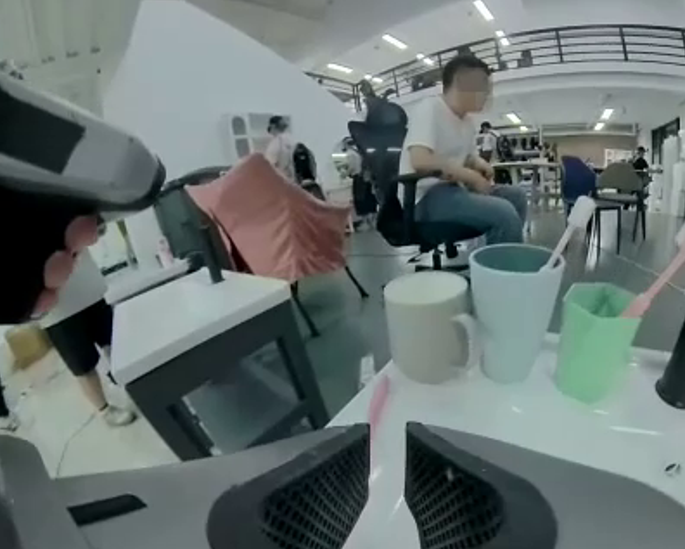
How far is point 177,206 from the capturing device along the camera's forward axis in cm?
181.1

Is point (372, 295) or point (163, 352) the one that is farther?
point (372, 295)

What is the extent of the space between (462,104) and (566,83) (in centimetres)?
485.0

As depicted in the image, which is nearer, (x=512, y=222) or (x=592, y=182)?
(x=512, y=222)

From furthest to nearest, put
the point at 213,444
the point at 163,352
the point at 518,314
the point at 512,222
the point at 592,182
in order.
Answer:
1. the point at 592,182
2. the point at 512,222
3. the point at 213,444
4. the point at 163,352
5. the point at 518,314

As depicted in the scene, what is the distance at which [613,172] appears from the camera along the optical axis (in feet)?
5.227

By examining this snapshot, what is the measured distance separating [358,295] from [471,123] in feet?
3.948

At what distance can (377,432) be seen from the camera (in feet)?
0.666

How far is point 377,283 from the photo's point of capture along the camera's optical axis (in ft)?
6.084

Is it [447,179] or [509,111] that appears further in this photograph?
[509,111]

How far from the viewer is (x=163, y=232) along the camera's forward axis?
78.60 inches

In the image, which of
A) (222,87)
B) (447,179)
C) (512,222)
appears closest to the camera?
(512,222)

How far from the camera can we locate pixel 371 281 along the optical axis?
1.925 m

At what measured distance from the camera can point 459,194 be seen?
1.033m

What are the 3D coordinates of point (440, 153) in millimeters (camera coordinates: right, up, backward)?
(415, 546, -1058)

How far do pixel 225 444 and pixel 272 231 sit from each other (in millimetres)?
858

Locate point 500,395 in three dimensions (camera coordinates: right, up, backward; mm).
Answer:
(145, -112, -198)

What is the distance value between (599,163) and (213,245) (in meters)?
6.437

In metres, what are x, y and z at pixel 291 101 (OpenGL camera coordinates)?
(-0.805, 2.522, -3.531)

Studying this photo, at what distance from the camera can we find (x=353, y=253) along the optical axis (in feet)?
9.529

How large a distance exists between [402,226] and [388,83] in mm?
6325

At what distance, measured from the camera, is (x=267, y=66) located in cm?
319.2

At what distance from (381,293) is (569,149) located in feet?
17.668
